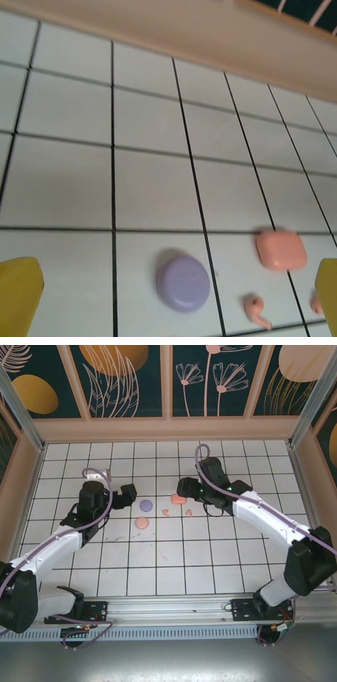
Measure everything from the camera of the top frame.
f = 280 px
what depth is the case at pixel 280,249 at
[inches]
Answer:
12.0 inches from the camera.
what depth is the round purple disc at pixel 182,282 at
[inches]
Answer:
9.6 inches from the camera.
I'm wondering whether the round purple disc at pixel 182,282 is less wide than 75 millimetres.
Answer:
yes
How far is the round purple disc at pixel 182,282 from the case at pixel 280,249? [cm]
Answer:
Approximately 12.6 centimetres.
